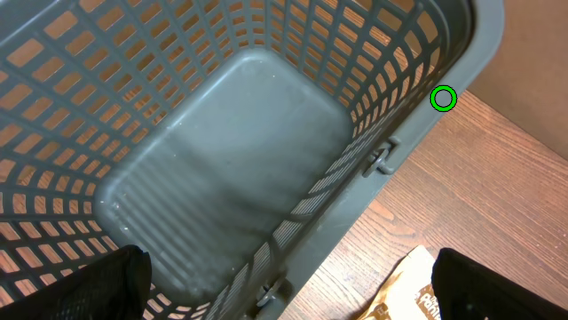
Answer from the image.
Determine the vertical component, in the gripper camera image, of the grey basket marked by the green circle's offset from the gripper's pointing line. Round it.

Up by 3 cm.

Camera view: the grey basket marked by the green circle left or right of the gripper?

Right.

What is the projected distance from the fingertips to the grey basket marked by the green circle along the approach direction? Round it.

8 cm.

